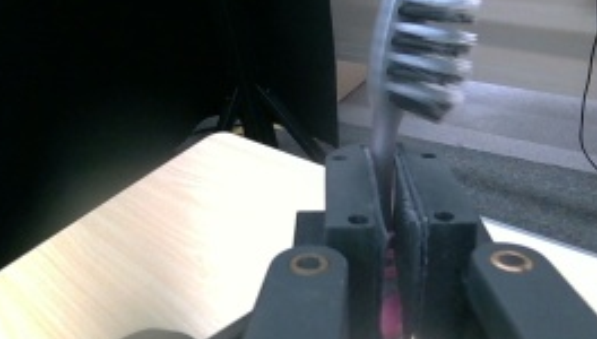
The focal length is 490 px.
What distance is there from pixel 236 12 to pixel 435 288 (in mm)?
1470

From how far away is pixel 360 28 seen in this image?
1.722 m

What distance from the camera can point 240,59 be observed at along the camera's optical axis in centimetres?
153.0

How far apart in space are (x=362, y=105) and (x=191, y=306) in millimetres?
1687

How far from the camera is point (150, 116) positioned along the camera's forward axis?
1.429 meters

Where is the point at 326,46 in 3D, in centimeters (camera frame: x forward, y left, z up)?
(142.8, -8.5, 36.1)

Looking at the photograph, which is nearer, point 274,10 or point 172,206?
point 172,206

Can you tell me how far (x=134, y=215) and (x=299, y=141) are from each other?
1.090m

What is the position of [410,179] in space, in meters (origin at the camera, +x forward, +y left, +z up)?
(0.091, -0.021, -0.002)

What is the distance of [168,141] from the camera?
150.8 cm

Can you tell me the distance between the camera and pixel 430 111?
0.280 ft

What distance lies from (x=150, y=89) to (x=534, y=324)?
1.439m

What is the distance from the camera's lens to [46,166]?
4.086ft

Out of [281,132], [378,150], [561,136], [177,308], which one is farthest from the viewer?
[281,132]

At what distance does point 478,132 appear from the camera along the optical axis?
66.59 inches

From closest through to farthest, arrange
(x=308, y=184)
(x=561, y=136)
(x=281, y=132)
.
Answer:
(x=308, y=184)
(x=561, y=136)
(x=281, y=132)

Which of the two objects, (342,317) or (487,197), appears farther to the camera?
(487,197)

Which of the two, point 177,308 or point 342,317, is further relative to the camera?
point 177,308

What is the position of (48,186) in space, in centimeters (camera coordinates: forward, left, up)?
(126.5, 61.6, -4.1)

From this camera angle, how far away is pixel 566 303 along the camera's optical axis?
59mm

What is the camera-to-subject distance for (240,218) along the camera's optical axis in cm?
54.1

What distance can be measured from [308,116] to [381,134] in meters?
1.539

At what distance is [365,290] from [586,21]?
1426mm
